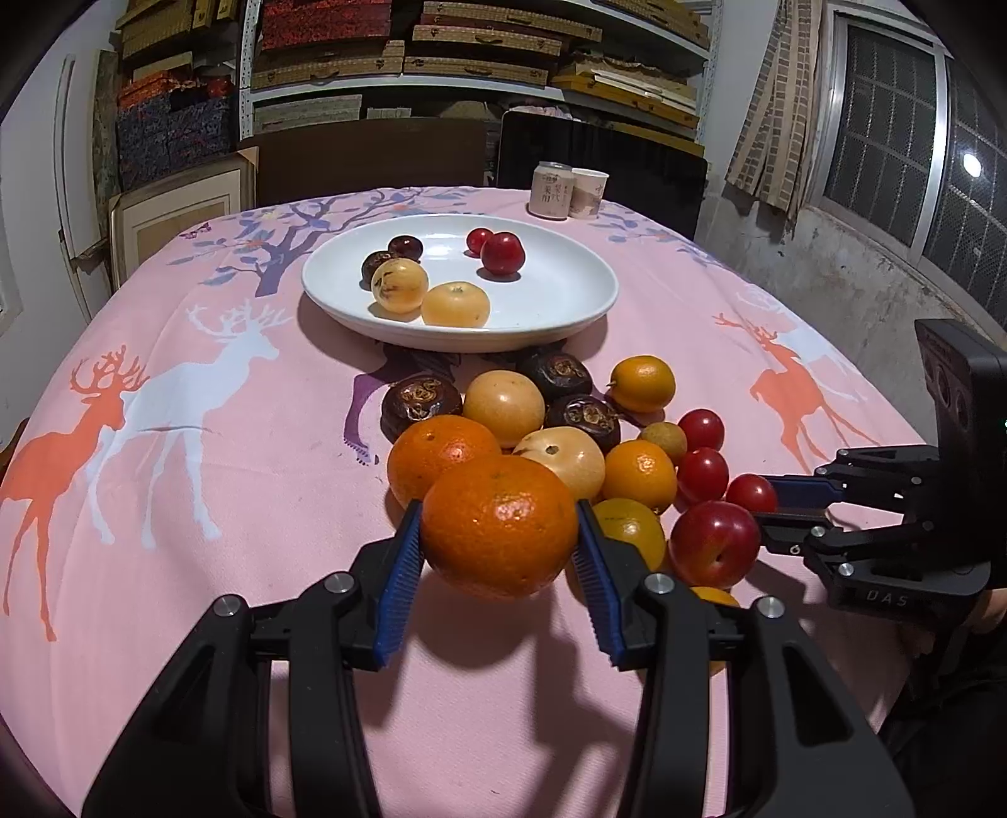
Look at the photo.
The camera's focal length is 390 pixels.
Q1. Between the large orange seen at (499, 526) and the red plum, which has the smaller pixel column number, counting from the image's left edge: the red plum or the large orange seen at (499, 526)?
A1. The large orange

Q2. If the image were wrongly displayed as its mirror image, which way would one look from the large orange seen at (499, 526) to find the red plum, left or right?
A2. Left

